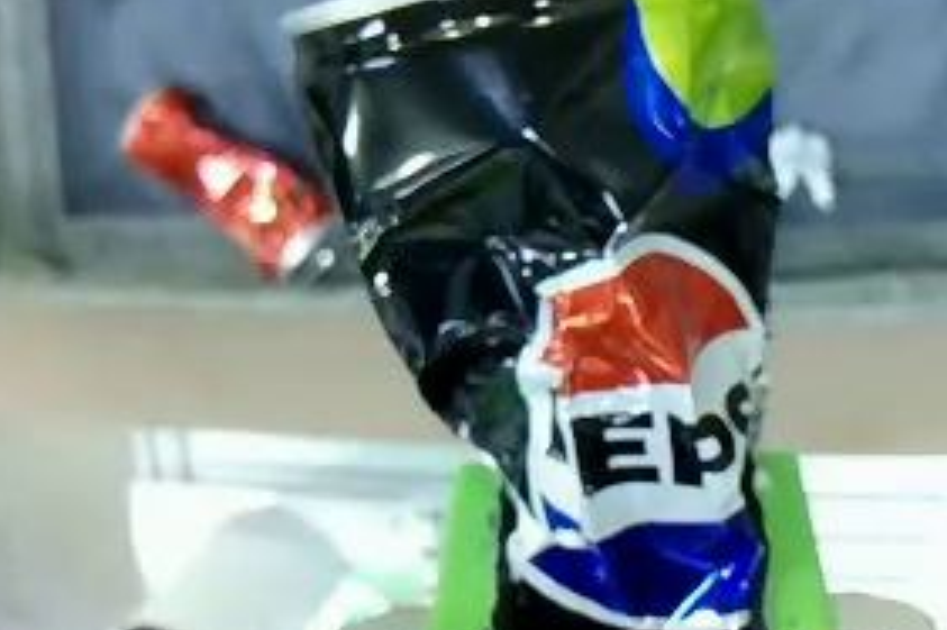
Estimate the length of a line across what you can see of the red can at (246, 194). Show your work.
True size ~ 13.2 cm
Edge pixels: (138, 102), (321, 257)
Size in pixels = sqrt((321 - 138)**2 + (257 - 102)**2) = 240 px
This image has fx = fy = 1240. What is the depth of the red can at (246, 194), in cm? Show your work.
Depth = focal length * true size / size in pixels = 1240 * 13.2 / 240 = 68.2 cm
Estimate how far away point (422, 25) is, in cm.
10.9
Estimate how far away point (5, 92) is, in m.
0.701
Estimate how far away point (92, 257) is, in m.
0.714
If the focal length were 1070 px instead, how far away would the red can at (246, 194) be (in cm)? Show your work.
Depth = focal length * true size / size in pixels = 1070 * 13.2 / 240 = 58.9 cm
